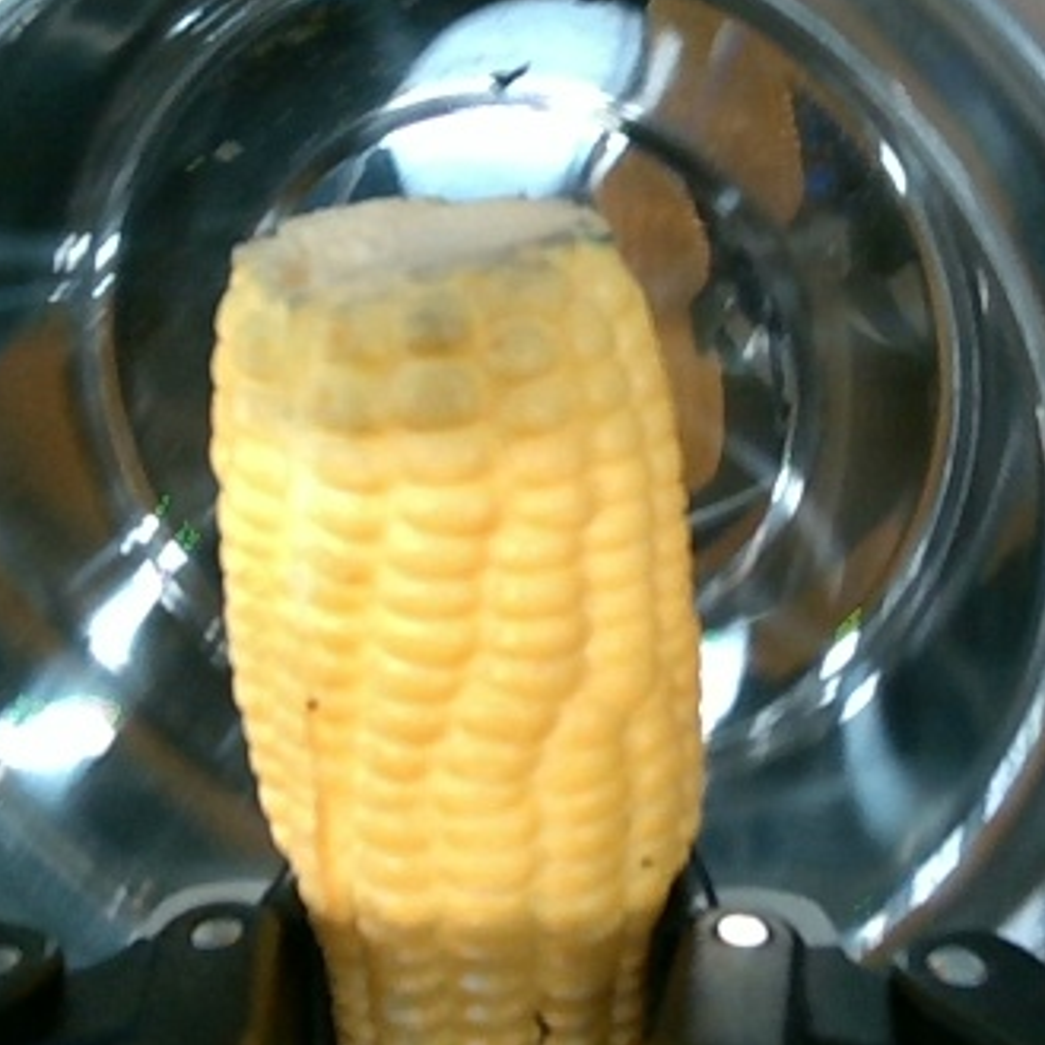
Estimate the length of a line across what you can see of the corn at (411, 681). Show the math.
True size: about 4.2 cm
Endpoints: (235, 697), (697, 657)
Size in pixels = sqrt((697 - 235)^2 + (697 - 657)^2) = 464 px
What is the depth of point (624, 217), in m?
0.270
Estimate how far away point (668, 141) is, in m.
0.263
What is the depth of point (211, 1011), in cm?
9.9
